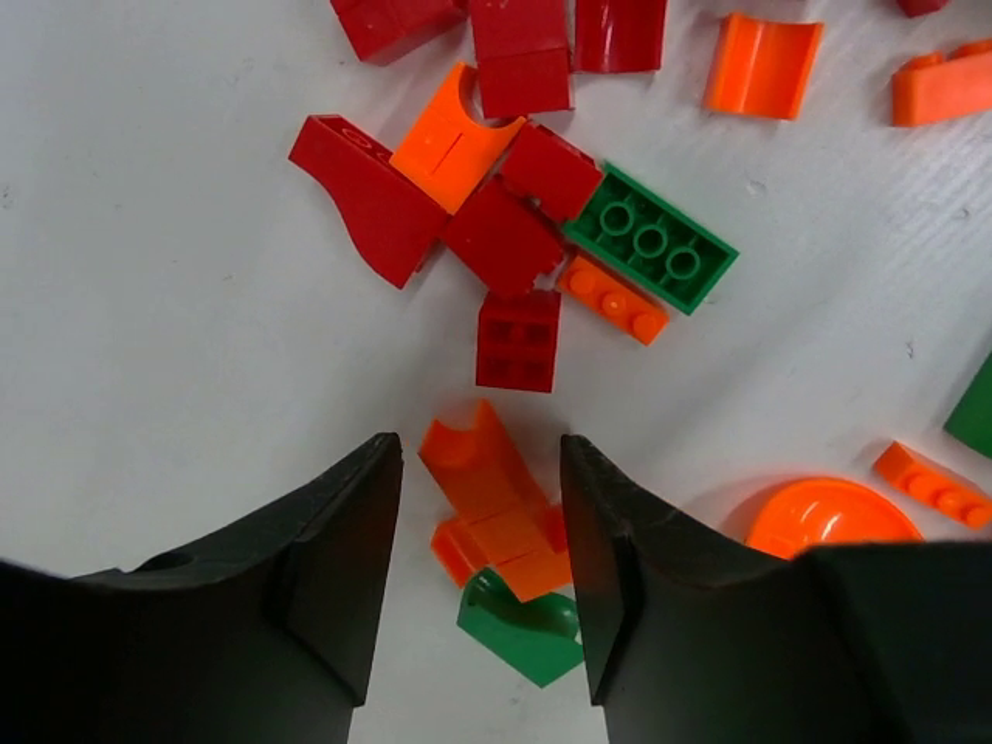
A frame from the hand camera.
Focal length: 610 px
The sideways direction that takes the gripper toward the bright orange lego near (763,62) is right.
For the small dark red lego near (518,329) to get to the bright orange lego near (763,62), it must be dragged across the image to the right.
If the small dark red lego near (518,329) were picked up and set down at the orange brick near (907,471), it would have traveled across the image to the right.
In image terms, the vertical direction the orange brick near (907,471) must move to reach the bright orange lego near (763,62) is up.
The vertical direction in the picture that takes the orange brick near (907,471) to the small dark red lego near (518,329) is up.
